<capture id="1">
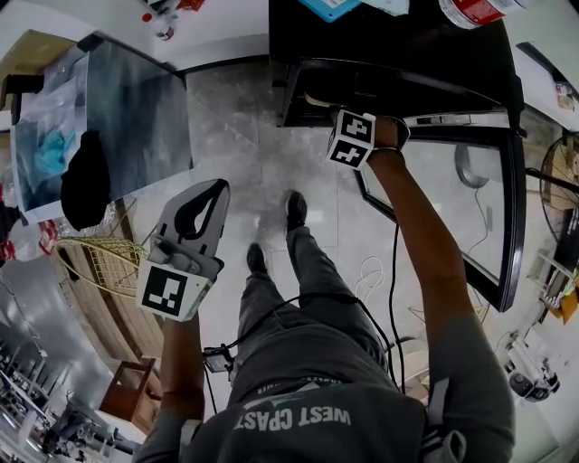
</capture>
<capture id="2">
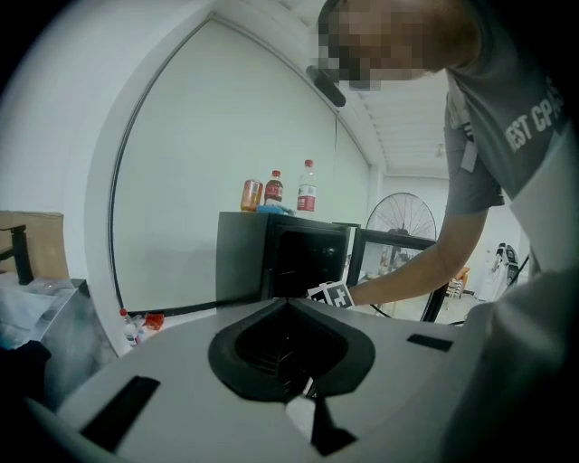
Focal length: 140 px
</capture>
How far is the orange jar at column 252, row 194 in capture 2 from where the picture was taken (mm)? 445 mm
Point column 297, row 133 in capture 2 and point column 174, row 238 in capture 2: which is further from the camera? point column 297, row 133 in capture 2
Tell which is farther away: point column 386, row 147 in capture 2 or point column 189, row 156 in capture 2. point column 386, row 147 in capture 2
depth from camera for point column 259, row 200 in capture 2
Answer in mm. 463 mm
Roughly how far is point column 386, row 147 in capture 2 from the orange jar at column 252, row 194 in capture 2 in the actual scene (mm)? 3175 mm
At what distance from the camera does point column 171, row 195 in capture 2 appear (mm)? 515 mm
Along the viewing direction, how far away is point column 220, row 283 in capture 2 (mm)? 445 mm
